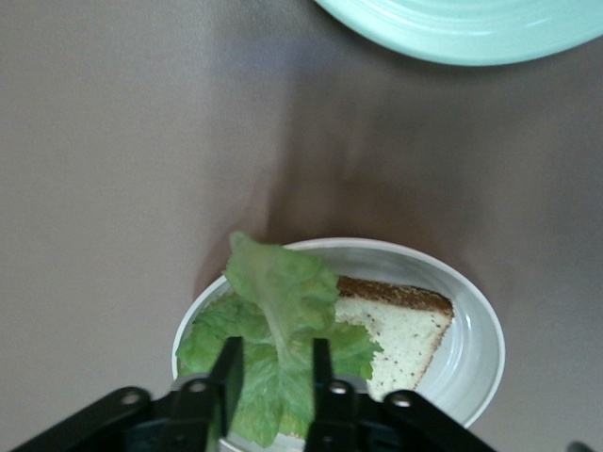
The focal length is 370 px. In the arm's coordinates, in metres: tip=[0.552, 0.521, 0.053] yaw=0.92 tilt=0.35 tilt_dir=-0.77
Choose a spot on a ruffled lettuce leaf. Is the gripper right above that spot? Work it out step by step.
Ruffled lettuce leaf: at (279, 299)
Going straight down, the gripper lands at: (279, 360)
Offset right in the picture: about -0.001 m
Offset up in the picture: about 0.027 m
Picture right, in the arm's axes = (cos(yaw), sin(yaw)) = (cos(0.92), sin(0.92)) = (0.606, 0.796)
Picture up, in the arm's axes = (-sin(yaw), cos(yaw)) = (-0.796, 0.606)
Move = offset right * picture right + offset up * picture up = -0.001 * (0.606, 0.796) + 0.027 * (-0.796, 0.606) = (-0.022, 0.016) m
Goal = tip + move = (0.552, 0.521) + (-0.022, 0.016) = (0.530, 0.537) m
Distance to move = sqrt((-0.022)^2 + 0.016^2) = 0.027 m
Lined up (within 0.02 m)? 0.027 >= 0.02, so no
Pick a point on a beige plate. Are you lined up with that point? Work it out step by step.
Beige plate: at (473, 350)
Going straight down, the gripper lands at: (279, 360)
Offset right in the picture: about 0.112 m
Offset up in the picture: about -0.040 m (measured parallel to the ground, though from here the point appears above the landing spot)
Picture right, in the arm's axes = (cos(yaw), sin(yaw)) = (cos(0.92), sin(0.92)) = (0.606, 0.796)
Picture up, in the arm's axes = (-sin(yaw), cos(yaw)) = (-0.796, 0.606)
Move = offset right * picture right + offset up * picture up = 0.112 * (0.606, 0.796) + (-0.040) * (-0.796, 0.606) = (0.100, 0.065) m
Goal = tip + move = (0.552, 0.521) + (0.100, 0.065) = (0.652, 0.586) m
Distance to move = sqrt(0.100^2 + 0.065^2) = 0.119 m
Lined up (within 0.02 m)? 0.119 >= 0.02, so no
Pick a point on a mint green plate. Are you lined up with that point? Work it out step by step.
Mint green plate: at (470, 28)
Going straight down, the gripper lands at: (279, 360)
Offset right in the picture: about 0.074 m
Offset up in the picture: about 0.133 m
Picture right, in the arm's axes = (cos(yaw), sin(yaw)) = (cos(0.92), sin(0.92)) = (0.606, 0.796)
Picture up, in the arm's axes = (-sin(yaw), cos(yaw)) = (-0.796, 0.606)
Move = offset right * picture right + offset up * picture up = 0.074 * (0.606, 0.796) + 0.133 * (-0.796, 0.606) = (-0.061, 0.140) m
Goal = tip + move = (0.552, 0.521) + (-0.061, 0.140) = (0.491, 0.661) m
Distance to move = sqrt((-0.061)^2 + 0.140^2) = 0.153 m
Lined up (within 0.02 m)? 0.153 >= 0.02, so no
